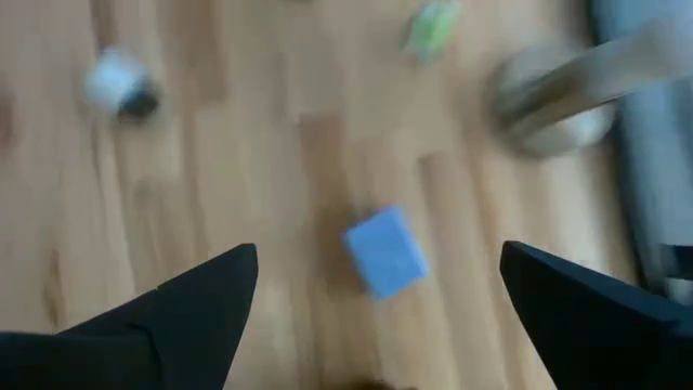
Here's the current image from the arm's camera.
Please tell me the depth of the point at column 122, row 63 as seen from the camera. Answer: Its depth is about 25.3 centimeters.
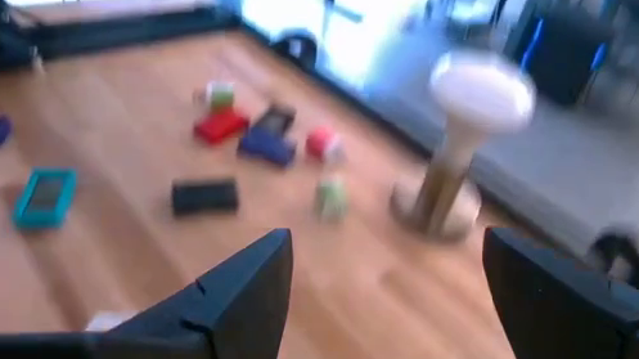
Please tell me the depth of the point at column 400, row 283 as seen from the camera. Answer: Its depth is about 39.5 centimeters.
